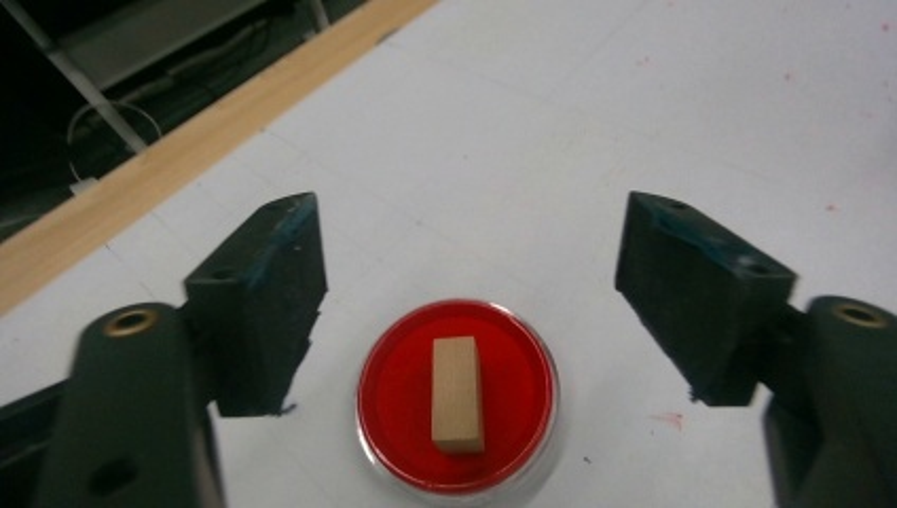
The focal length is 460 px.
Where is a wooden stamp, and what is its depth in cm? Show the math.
Location: (460, 390)
Edges: (458, 337), (458, 454)
Apparent size = 454 − 337 = 117 px
Real size ≈ 3.9 cm
Depth = focal length × real size / apparent size = 460 × 3.9 / 117 = 15.3 cm
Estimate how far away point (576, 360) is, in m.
0.19
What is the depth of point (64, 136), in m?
1.30
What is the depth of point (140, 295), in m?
0.25
